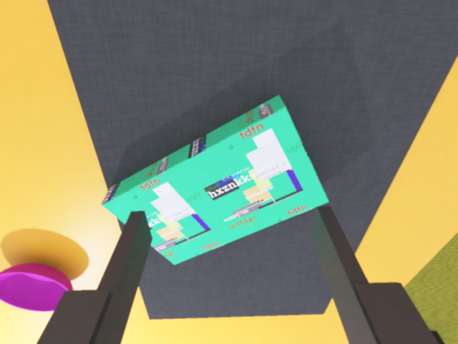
**Question:** Is the bowl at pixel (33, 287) to the gripper's left or to its right?
**Answer:** Left, no doubt.

**Question:** How far do the fingertips need to slide left or right to match up with the spot at pixel (177, 191)? A rough figure will do.
**Answer:** Best guess: 2 inches left.

**Question:** Is the spot at pixel (53, 43) sitting left or right of the fingertips?
**Answer:** Easy: left.

**Question:** In this image, how far are the gripper's fingertips from the box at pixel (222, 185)? A rough figure will do.
**Answer:** About 4 inches.

**Question:** Tell me how far into the scene the bowl sits, measured from the camera. A rough figure will do.
**Answer:** It's 15 inches away.

